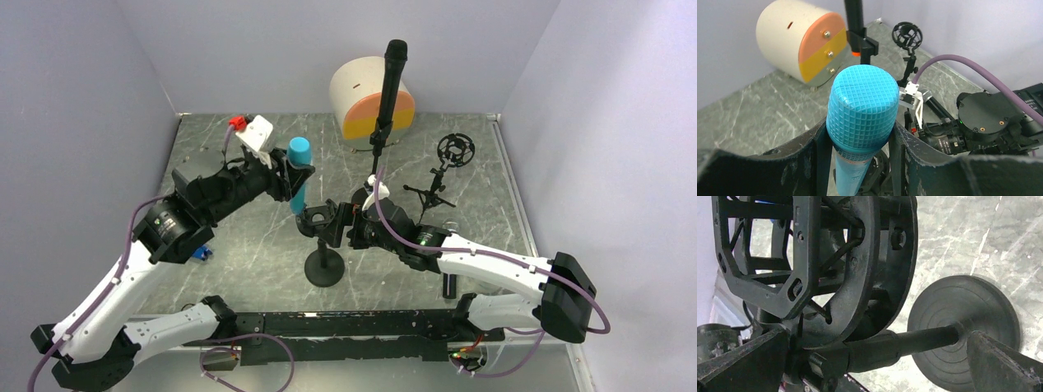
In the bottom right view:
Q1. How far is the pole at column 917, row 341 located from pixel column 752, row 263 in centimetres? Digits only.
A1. 12.0

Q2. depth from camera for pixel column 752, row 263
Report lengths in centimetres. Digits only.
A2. 16.4

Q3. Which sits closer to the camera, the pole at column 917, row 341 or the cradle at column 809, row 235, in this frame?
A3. cradle

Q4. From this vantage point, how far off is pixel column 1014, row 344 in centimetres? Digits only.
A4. 24.6

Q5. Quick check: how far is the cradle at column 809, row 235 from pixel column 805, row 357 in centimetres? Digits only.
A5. 6.5

